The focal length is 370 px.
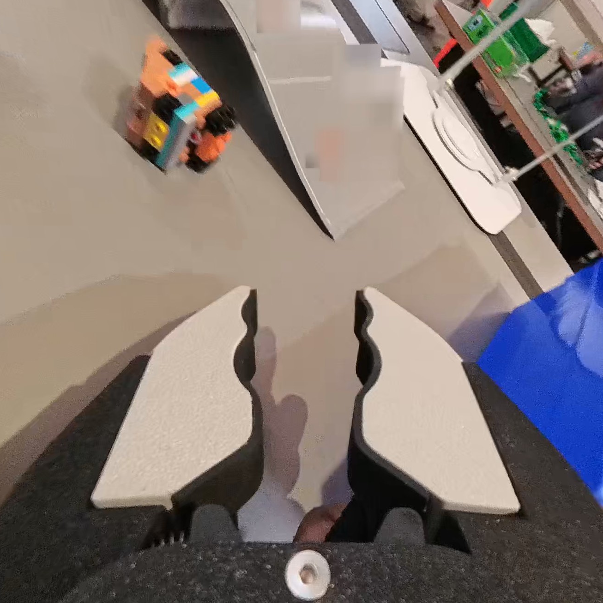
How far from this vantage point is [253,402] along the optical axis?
0.263 ft

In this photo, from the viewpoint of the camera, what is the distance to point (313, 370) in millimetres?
191

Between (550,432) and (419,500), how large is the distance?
4.82 inches

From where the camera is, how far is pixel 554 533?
0.06 m

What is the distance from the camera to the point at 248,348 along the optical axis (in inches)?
4.00

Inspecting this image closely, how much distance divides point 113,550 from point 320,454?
128mm

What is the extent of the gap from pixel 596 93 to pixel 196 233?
2.29 meters

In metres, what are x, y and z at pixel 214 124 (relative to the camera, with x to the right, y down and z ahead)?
(-0.040, -0.081, 0.178)

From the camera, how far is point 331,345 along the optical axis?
0.20 m

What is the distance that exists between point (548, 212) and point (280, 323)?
1.70m

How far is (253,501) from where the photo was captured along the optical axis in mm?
146

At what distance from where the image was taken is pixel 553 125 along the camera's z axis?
5.448 feet

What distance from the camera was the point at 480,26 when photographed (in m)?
1.39

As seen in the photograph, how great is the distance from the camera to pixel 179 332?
102 mm

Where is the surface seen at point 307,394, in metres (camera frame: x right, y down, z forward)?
(0.003, 0.047, 0.182)

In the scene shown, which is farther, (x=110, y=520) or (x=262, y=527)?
(x=262, y=527)

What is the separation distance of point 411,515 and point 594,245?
184.5 centimetres

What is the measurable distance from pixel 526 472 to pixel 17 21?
262 mm

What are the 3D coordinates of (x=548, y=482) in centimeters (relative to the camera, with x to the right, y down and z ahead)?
(4.4, 3.3, 6.4)
